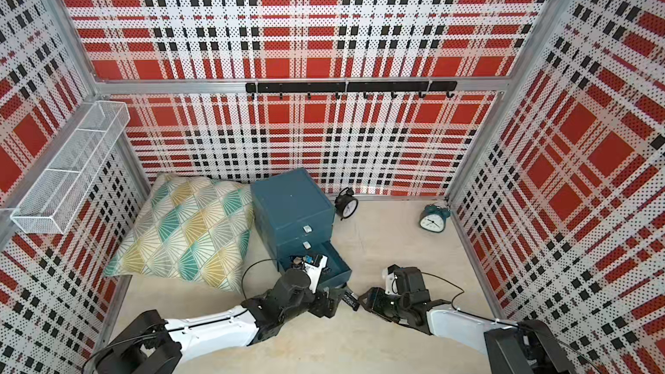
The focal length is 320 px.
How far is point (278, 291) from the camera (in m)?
0.639
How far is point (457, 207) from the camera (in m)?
1.253
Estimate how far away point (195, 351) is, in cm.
49.5
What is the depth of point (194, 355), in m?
0.498
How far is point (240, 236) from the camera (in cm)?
98.2
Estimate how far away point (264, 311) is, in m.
0.643
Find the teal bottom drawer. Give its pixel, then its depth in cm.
(336, 269), 102.2 cm
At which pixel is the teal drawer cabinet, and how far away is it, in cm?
(294, 218), 87.4 cm
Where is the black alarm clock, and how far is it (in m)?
(346, 204), 1.121 m
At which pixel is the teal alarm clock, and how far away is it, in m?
(433, 218), 1.104 m
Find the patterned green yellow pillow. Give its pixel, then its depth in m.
(192, 227), 0.944 m
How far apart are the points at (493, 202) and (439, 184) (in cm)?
23.9
